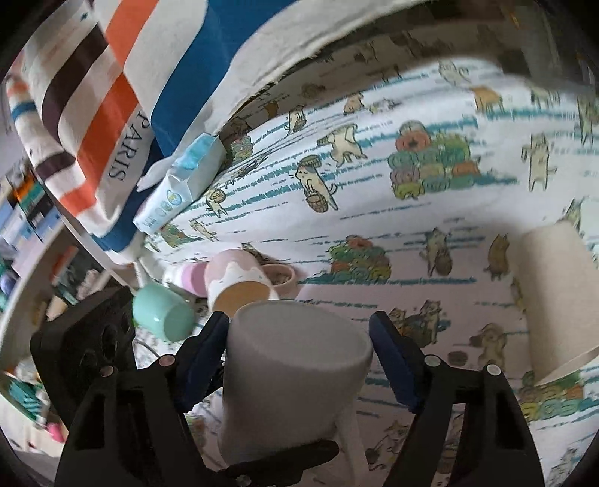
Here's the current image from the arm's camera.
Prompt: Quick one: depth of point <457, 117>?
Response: 10.5 cm

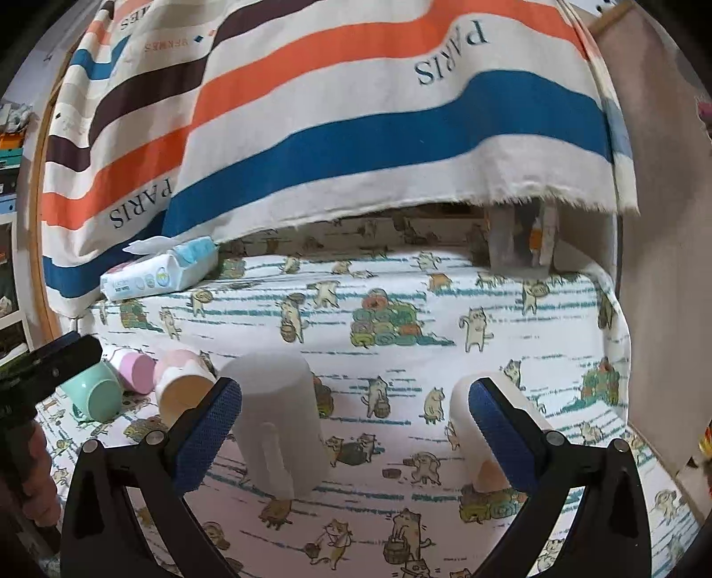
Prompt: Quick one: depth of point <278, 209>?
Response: 31.0 cm

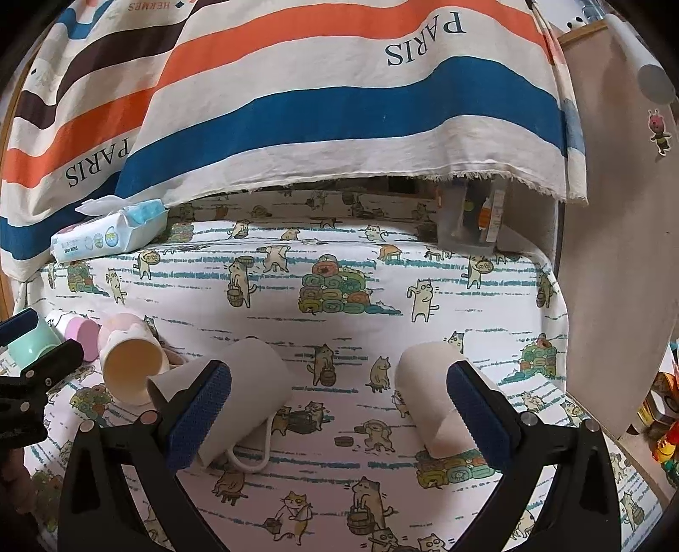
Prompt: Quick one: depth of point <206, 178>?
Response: 29.5 cm

